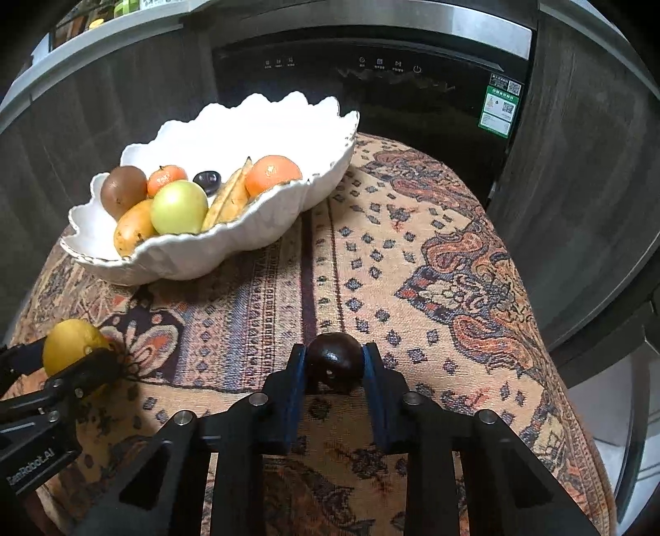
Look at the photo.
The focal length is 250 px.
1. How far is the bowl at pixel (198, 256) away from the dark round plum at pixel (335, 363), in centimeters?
8.5 centimeters
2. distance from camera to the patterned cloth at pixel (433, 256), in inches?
6.7 inches
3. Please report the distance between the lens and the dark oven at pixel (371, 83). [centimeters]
28.8 centimeters
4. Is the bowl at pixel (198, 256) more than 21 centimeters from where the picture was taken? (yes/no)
no
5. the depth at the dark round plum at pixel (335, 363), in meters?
0.105 meters
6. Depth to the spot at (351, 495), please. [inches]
3.5 inches
